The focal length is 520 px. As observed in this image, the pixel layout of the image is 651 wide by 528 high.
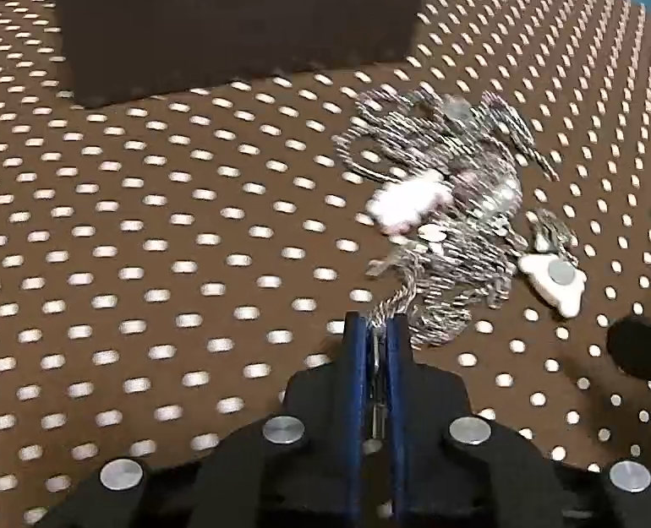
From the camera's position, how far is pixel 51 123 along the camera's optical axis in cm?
17.6

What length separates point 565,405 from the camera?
13.4cm

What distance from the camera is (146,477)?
0.233ft

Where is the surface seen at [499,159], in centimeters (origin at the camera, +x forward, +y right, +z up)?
(17.8, 6.3, 3.7)

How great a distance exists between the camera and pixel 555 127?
19.4cm

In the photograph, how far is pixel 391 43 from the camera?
19.8 cm

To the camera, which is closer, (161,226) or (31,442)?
(31,442)

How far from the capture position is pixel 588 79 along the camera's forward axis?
8.47 inches

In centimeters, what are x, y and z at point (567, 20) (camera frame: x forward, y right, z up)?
(24.2, 13.4, 13.3)

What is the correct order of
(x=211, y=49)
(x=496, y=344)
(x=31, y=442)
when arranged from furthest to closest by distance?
(x=211, y=49), (x=496, y=344), (x=31, y=442)

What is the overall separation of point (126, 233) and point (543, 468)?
5.24 inches

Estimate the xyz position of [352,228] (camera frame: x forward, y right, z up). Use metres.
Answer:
(0.161, 0.009, 0.011)

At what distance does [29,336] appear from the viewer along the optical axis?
13.5 cm

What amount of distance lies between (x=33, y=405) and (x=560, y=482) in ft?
0.420

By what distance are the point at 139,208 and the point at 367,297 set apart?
3.06 inches

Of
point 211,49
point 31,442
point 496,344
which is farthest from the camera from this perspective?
point 211,49

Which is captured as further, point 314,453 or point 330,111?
point 330,111

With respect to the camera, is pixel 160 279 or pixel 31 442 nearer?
pixel 31 442

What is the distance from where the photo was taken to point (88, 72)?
168mm

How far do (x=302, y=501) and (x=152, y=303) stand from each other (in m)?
0.089

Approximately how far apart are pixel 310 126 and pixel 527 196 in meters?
0.082

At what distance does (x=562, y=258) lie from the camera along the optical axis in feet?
0.504

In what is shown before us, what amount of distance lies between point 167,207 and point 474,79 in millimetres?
137
